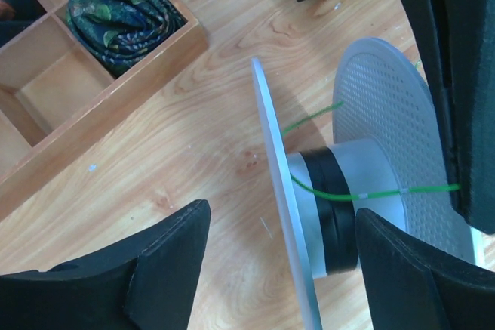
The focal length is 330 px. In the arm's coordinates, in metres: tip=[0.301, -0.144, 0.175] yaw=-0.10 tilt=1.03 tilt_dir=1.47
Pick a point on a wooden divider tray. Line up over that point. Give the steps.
Wooden divider tray: pixel (43, 101)
Spot straight below the gripper: (281, 217)
Error right in the picture ≈ -0.232 m
Error up in the picture ≈ 0.105 m
Picture right, in the arm's axes = (cos(yaw), sin(yaw)) = (cos(-0.10), sin(-0.10)) = (0.995, -0.100)
Picture up, in the arm's axes = (-sin(yaw), cos(yaw)) = (0.100, 0.995)
Move = error right * picture right + error up * picture up = -0.232 * (0.995, -0.100) + 0.105 * (0.100, 0.995) = (-0.220, 0.128) m
Goal = tip + move = (0.301, -0.144) + (-0.220, 0.128) = (0.081, -0.016) m
Distance to move = sqrt((-0.220)^2 + 0.128^2) = 0.255 m
Already lined up (within 0.02 m)? 0.255 >= 0.02, so no
